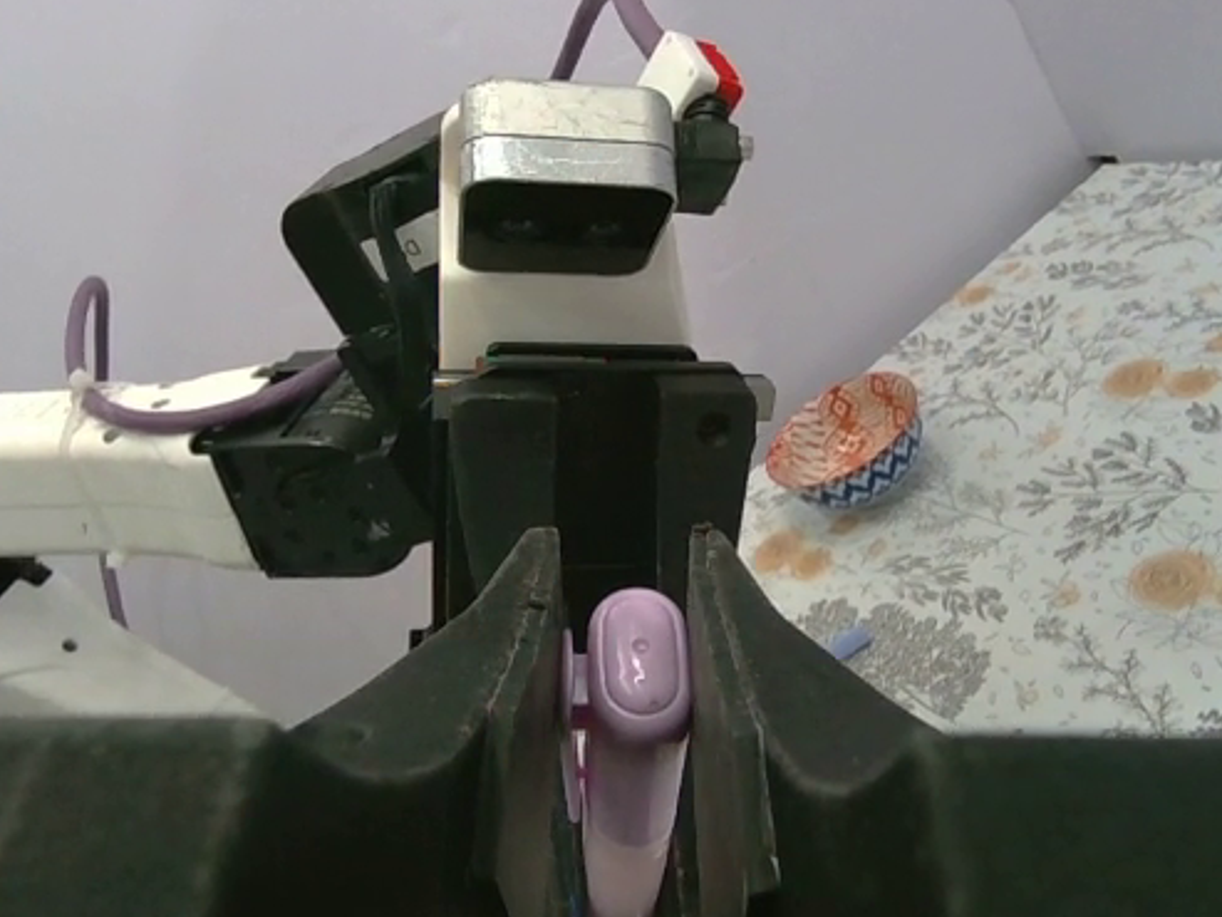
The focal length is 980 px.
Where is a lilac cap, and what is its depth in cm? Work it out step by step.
Pixel: (640, 692)
Endpoints: (631, 588), (643, 741)
Apparent span = √((643 - 631)² + (741 - 588)²) = 153 px
Physical span ≈ 1.9 cm
Depth = focal length · physical span / apparent span = 980 · 1.9 / 153 = 12.2 cm
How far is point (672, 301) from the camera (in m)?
0.22
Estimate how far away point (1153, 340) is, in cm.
64.0
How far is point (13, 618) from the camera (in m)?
0.43
